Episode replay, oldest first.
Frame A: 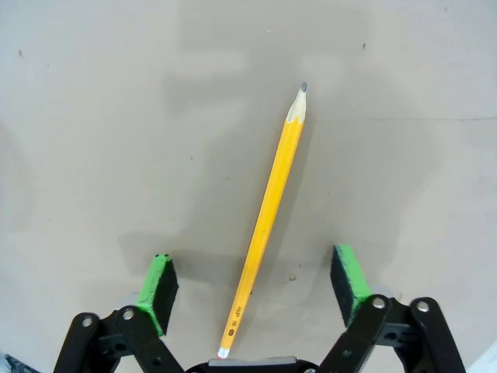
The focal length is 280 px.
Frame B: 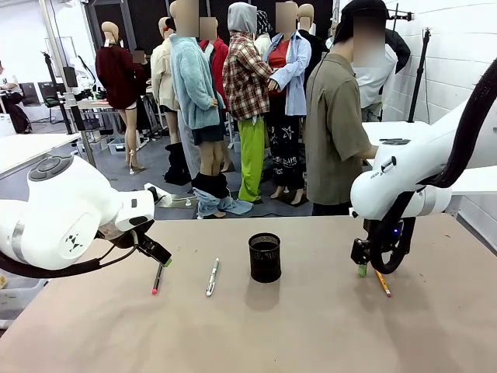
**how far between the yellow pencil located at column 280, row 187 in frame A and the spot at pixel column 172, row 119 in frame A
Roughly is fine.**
2 inches.

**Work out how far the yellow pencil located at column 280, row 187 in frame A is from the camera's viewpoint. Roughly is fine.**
5 inches.

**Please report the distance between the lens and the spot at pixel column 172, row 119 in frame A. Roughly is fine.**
5 inches.

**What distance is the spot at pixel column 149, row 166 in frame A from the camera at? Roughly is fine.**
5 inches.

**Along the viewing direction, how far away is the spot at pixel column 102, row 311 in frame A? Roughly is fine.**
7 inches.

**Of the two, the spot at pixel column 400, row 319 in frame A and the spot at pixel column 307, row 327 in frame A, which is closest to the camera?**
The spot at pixel column 400, row 319 in frame A.

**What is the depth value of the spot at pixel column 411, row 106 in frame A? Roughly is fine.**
5 inches.

